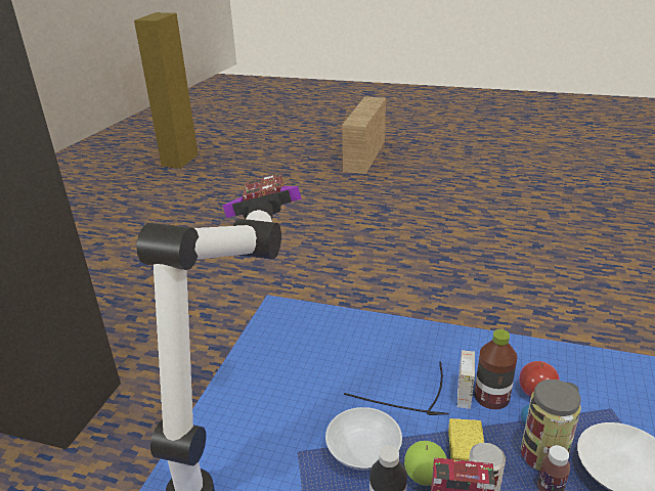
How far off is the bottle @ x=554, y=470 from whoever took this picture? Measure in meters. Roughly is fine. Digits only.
0.97
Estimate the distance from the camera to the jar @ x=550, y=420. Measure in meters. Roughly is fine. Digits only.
0.97
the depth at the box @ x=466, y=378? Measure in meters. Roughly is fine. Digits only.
1.13
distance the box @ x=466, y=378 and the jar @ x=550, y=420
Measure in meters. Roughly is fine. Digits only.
0.19
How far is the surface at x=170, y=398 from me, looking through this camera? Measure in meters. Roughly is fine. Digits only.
0.89
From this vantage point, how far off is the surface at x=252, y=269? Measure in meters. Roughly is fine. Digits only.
2.83
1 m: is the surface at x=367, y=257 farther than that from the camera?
yes
